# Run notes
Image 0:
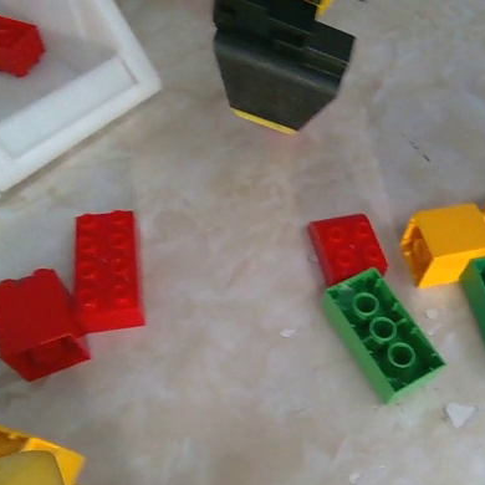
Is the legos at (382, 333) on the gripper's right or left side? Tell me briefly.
Right.

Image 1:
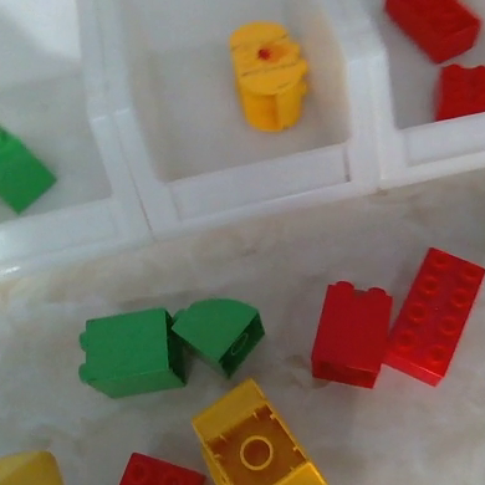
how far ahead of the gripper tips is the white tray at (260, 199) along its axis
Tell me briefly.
Something like 17.9 cm.

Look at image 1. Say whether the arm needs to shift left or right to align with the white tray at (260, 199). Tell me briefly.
Left, I think.

